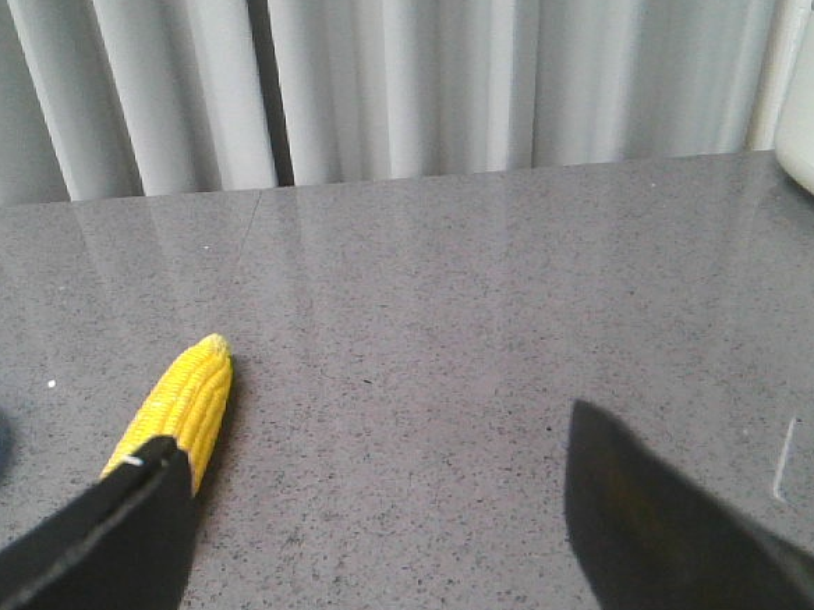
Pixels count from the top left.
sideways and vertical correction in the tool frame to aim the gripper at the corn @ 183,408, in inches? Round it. 4 inches left; 5 inches down
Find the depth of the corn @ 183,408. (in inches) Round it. 16 inches
